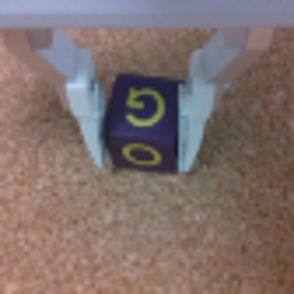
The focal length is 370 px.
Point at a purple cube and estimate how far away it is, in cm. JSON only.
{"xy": [141, 120], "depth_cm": 17.5}
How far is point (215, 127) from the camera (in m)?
0.206
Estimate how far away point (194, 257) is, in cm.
17.5
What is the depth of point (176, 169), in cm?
19.3
